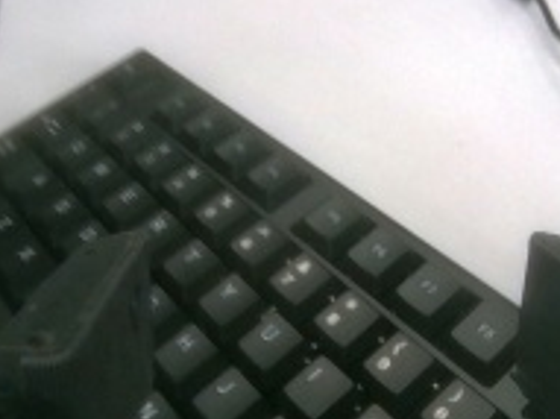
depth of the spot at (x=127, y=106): 25.2 centimetres
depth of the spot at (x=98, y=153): 23.3 centimetres
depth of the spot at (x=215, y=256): 19.2 centimetres
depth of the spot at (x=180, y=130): 23.8 centimetres
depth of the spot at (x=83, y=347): 6.9 centimetres
